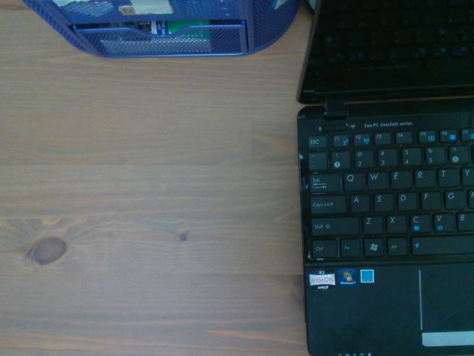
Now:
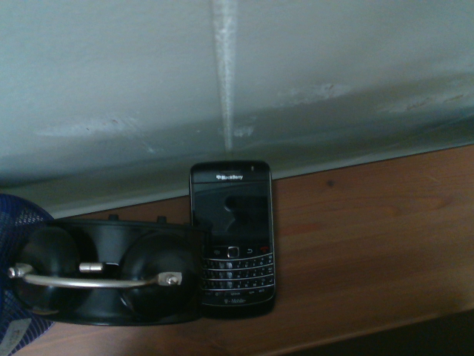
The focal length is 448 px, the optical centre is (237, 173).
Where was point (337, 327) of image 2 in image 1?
out of view
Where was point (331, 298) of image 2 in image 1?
out of view
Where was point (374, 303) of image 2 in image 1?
out of view
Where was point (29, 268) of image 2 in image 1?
out of view
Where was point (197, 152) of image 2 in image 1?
out of view
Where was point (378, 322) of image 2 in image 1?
out of view
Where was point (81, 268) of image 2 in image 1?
out of view
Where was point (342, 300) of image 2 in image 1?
out of view
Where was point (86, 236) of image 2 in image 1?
out of view
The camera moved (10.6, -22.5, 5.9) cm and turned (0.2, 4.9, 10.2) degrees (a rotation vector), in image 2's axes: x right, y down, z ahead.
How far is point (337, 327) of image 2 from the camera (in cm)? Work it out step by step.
In image 1: out of view, so can't triangulate
Estimated depth: about 33.3 cm
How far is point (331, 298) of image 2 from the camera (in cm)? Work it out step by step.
In image 1: out of view, so can't triangulate
Estimated depth: about 33.4 cm
